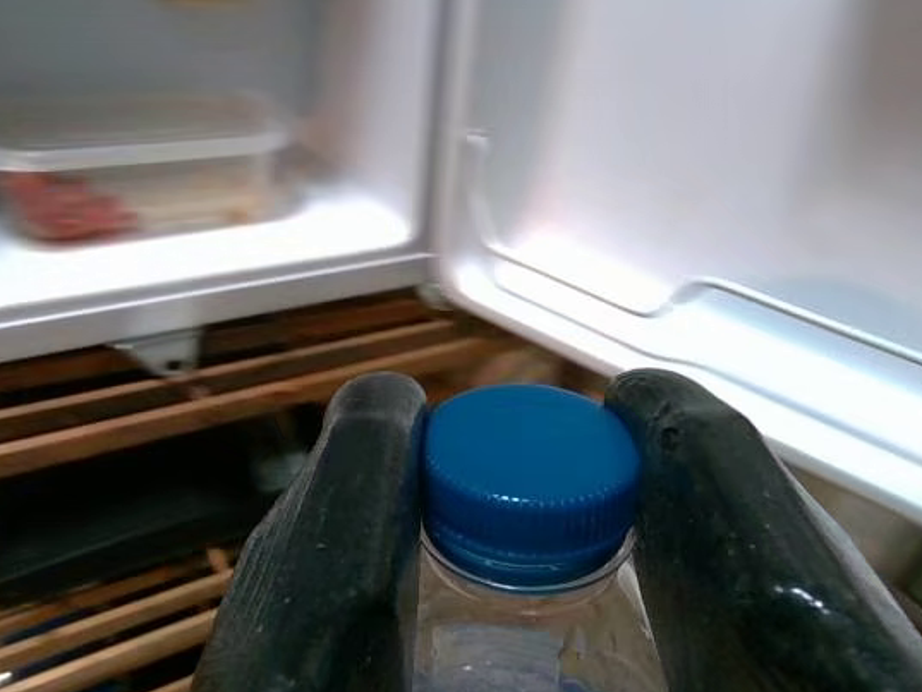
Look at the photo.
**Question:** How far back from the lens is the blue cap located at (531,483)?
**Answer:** 7.9 cm or so.

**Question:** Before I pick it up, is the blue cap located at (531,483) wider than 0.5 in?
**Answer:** Yes

